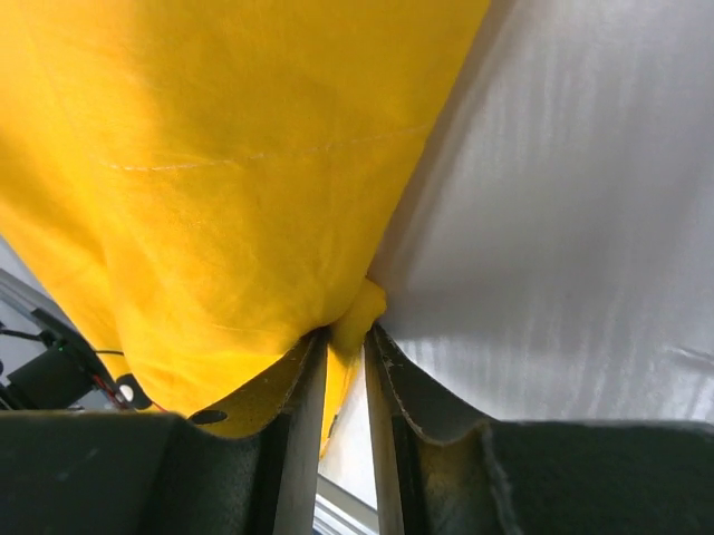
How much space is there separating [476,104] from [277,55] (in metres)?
0.045

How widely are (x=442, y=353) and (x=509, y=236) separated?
0.161 feet

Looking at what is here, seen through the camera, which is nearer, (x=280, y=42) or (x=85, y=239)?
(x=280, y=42)

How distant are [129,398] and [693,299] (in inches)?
18.51

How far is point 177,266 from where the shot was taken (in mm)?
139

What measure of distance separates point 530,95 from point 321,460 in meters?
0.222

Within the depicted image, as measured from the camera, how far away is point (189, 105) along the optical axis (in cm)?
10.8

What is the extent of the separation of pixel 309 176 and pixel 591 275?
7.0 cm

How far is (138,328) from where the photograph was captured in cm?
20.6

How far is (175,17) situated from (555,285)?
0.105 meters

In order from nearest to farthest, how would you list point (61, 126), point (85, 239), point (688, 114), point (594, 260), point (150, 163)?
1. point (688, 114)
2. point (594, 260)
3. point (150, 163)
4. point (61, 126)
5. point (85, 239)

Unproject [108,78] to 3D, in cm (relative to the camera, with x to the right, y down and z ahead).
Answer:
(-6.4, -5.0, 11.2)

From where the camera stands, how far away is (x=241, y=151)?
4.44 inches

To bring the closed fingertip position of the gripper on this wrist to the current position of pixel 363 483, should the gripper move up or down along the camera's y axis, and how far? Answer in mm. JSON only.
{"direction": "down", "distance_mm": 92}

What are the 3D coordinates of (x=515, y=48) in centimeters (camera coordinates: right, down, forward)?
(2.9, -4.1, 7.9)

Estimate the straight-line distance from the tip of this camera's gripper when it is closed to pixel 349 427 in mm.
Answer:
74

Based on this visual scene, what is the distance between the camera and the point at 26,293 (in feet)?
1.630

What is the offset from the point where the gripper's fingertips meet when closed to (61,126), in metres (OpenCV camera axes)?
(-0.125, -0.084, 0.040)

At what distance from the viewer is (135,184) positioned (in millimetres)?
128

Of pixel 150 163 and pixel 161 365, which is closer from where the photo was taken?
pixel 150 163

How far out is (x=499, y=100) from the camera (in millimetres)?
86

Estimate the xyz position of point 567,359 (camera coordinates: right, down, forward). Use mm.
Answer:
(52, 22, 108)

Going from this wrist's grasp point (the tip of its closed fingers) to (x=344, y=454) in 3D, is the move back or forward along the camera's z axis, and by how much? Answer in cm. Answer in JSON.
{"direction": "forward", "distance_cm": 7.4}

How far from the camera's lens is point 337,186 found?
112 mm

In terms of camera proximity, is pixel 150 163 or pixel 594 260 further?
pixel 150 163

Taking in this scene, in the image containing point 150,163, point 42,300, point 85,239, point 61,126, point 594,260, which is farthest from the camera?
point 42,300

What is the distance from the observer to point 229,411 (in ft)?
0.249
